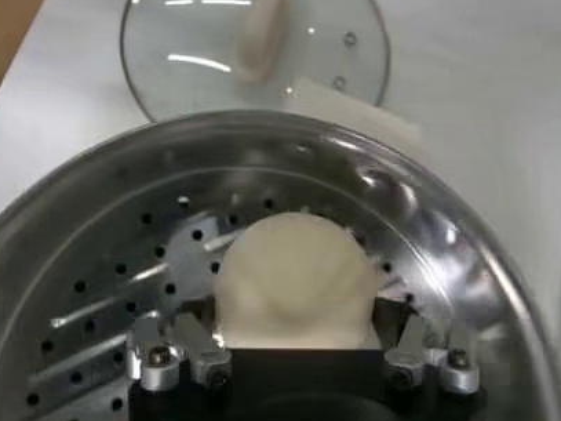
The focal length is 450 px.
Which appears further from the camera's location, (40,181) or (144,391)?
(40,181)

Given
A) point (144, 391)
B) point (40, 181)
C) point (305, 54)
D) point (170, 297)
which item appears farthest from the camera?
point (305, 54)

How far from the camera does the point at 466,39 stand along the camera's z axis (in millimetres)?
505

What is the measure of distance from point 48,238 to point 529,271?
0.437 m

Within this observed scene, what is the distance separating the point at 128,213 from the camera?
0.869 ft

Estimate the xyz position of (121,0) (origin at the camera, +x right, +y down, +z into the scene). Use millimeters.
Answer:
(-166, -219, 461)

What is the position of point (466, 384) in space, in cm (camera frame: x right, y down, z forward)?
(6.1, 5.7, 14.9)

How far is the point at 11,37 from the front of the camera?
113.8 cm

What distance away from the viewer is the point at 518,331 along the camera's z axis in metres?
0.217

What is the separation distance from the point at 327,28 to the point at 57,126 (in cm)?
29.5

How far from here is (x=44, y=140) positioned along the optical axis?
0.422 m

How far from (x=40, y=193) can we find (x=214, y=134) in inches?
3.36

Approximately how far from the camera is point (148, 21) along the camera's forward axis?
45.9 cm

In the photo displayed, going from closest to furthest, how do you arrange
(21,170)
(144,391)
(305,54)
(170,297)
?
1. (144,391)
2. (170,297)
3. (21,170)
4. (305,54)

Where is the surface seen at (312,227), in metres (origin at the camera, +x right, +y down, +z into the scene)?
(0.016, 0.009, 0.239)

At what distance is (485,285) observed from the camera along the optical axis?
22.5 centimetres

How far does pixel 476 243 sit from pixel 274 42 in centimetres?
27.7

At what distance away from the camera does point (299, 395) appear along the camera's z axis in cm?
14.3

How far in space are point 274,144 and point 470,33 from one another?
381mm

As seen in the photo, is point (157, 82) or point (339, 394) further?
point (157, 82)

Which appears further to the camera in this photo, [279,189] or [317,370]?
[279,189]

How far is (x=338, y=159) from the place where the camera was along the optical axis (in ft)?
0.787

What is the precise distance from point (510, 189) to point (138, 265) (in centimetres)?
39.0
